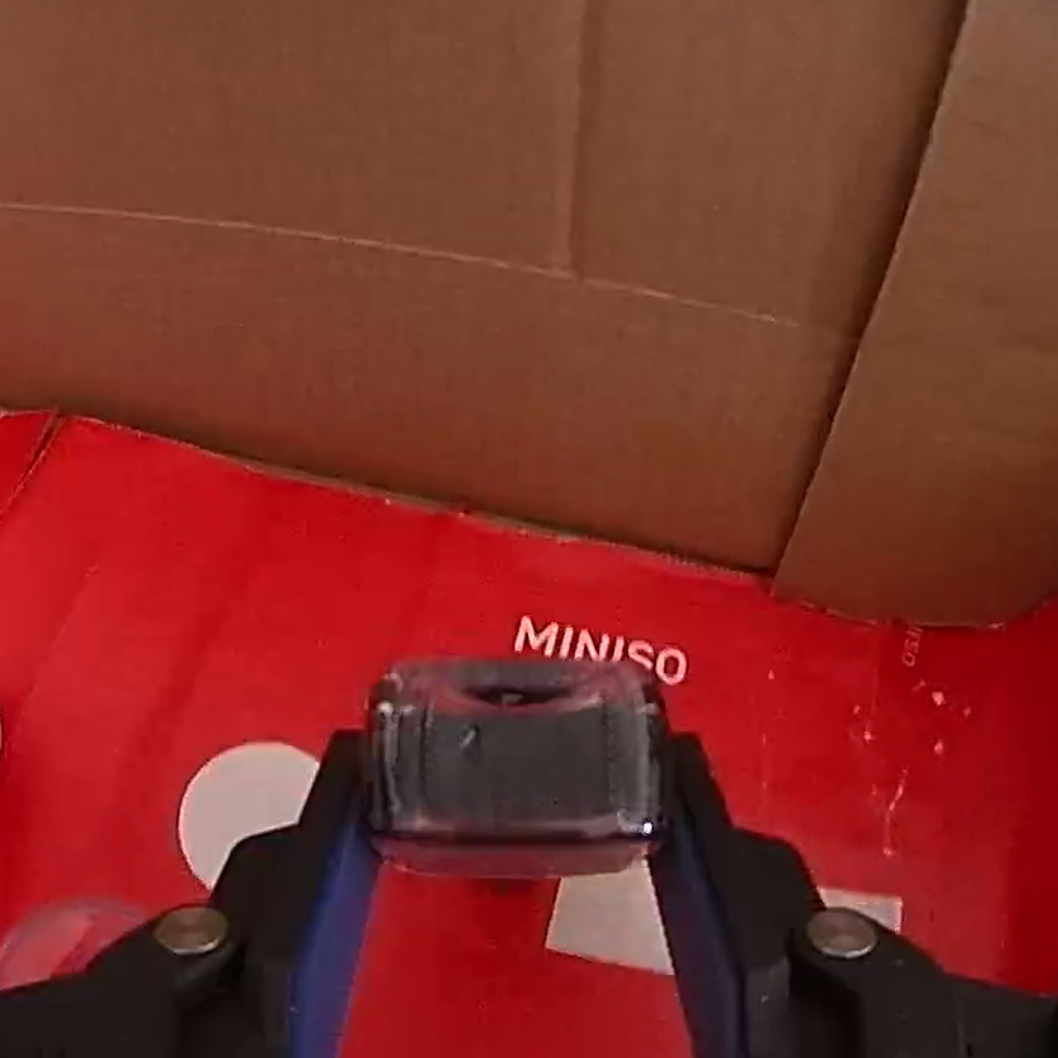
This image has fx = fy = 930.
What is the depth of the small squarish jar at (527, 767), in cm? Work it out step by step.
Physical size: about 3.5 cm
Opposite edges: (362, 767), (661, 767)
Size in the image = 661 - 362 = 299 px
Distance from the camera = focal length * physical size / size in the image = 930 * 3.5 / 299 = 10.9 cm
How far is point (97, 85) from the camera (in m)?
0.136
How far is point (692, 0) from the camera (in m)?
0.105
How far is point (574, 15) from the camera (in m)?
0.111
